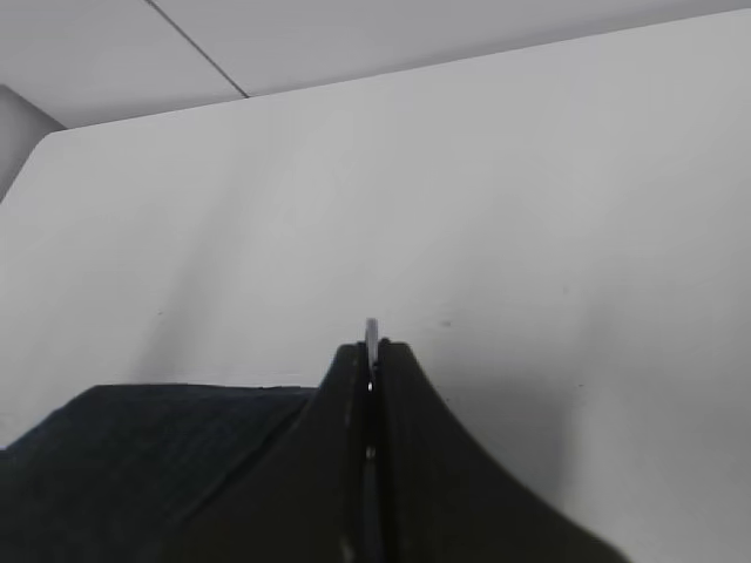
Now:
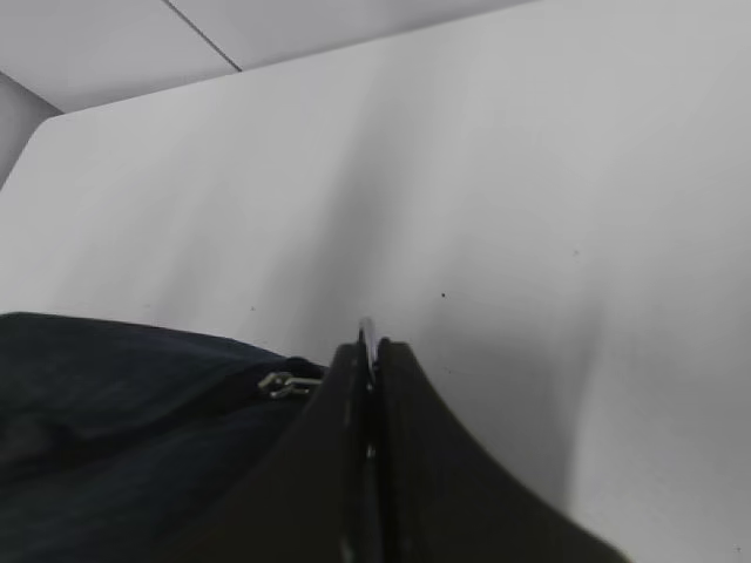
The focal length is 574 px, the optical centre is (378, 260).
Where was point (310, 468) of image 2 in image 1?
on the gripper
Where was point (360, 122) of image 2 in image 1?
[366, 153]
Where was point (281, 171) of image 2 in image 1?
[287, 196]
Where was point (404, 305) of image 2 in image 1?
[408, 331]
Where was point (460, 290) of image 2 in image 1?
[463, 318]
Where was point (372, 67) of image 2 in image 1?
[378, 100]
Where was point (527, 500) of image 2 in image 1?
on the gripper
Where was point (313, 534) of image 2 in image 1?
on the gripper
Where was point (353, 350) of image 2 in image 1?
on the gripper
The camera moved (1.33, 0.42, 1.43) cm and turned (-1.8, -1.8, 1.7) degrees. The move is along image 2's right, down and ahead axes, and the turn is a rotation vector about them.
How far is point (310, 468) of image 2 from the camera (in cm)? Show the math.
Same point in image 1: it moves with the camera, so can't triangulate
Estimated depth: about 7.4 cm
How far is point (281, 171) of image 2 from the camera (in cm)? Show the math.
Same point in image 1: (287, 196)
Lens distortion: small
With the camera's turn undone = (287, 196) rotated by (1.8, 1.8, -1.7) degrees = (303, 180)
Shift in x = 303 - 281 = 22 px
Pixels from centre = 303 - 378 = -75 px
Depth = (focal length * move right - pixels from centre * move ahead) / shift = (574 * 1.33 - (-75) * 1.43) / 22 = (763.42 - (-107.25)) / 22 = 870.67 / 22 = 39.6 cm
